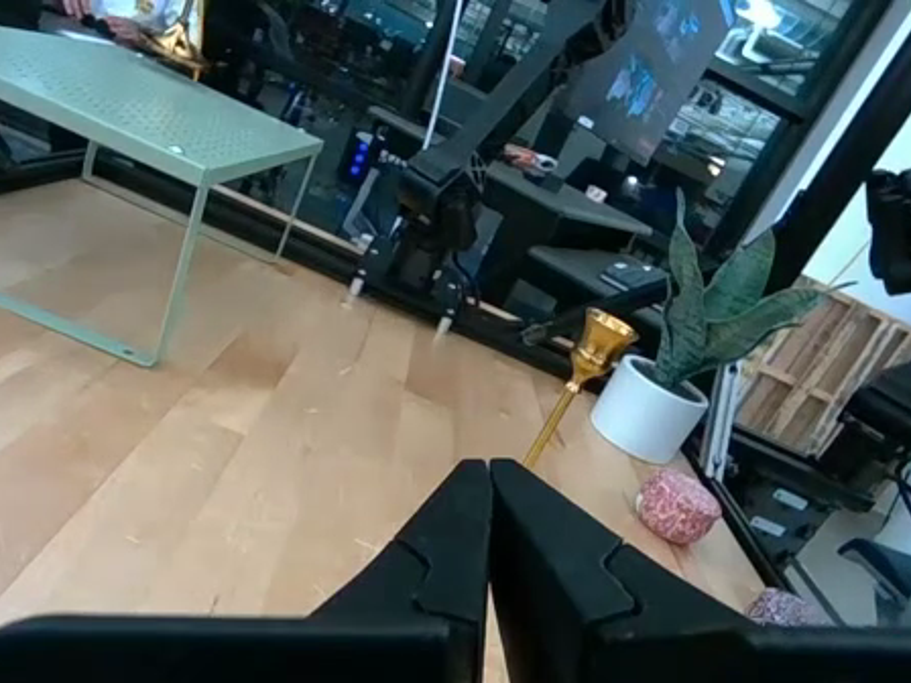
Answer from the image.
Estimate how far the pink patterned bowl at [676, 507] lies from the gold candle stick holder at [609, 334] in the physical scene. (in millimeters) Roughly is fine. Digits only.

168

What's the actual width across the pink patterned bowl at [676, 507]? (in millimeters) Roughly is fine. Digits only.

60

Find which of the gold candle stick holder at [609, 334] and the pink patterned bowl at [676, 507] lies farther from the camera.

pink patterned bowl

